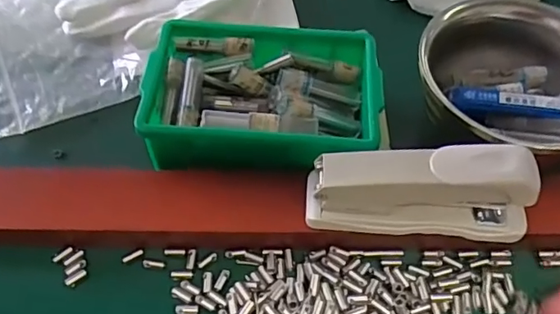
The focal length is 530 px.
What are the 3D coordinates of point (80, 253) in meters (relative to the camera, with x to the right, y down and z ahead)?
(-0.118, 0.057, 0.316)

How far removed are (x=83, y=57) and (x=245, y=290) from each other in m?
0.222

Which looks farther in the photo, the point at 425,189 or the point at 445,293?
the point at 445,293

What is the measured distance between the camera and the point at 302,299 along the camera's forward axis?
0.297 m

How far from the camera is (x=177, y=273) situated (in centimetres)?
31.0

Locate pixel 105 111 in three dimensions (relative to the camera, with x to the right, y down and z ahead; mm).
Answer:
(-123, -32, 376)

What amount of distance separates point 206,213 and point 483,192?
16.6cm

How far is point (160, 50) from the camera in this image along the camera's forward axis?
34.5 centimetres

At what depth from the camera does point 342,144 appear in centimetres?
31.0

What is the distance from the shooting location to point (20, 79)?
1.269ft

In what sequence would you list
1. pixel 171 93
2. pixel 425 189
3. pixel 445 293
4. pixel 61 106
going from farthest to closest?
1. pixel 61 106
2. pixel 171 93
3. pixel 445 293
4. pixel 425 189

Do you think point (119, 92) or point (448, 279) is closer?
point (448, 279)

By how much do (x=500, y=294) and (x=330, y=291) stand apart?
10.0 centimetres

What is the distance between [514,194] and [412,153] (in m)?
0.056

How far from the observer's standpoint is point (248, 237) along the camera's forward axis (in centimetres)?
32.7

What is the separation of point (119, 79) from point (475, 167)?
0.257 m

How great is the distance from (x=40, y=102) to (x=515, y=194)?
31.3 cm

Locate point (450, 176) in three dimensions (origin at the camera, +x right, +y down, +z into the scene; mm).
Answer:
(88, 10, 272)

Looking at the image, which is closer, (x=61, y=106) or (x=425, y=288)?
(x=425, y=288)

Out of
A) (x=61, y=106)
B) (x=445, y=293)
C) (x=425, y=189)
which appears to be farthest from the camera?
(x=61, y=106)

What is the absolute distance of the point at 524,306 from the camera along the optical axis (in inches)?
11.74

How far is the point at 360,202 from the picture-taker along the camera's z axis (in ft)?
0.956

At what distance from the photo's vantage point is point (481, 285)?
310mm
